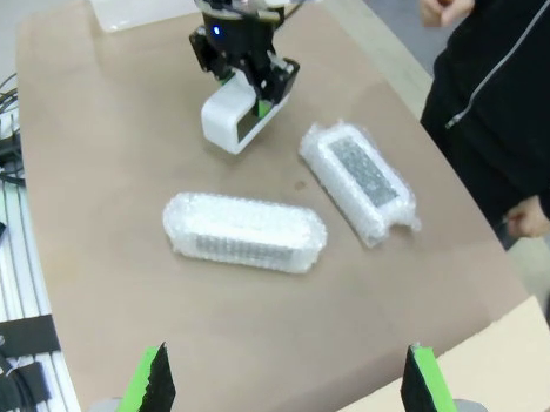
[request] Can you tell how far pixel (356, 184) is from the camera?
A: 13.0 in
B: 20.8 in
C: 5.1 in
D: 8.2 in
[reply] B
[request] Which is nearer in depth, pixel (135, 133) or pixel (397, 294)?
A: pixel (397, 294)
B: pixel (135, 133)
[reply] A
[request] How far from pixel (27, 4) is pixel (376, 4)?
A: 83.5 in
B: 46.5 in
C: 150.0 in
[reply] A
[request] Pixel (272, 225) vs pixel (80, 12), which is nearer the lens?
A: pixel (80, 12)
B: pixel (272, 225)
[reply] B
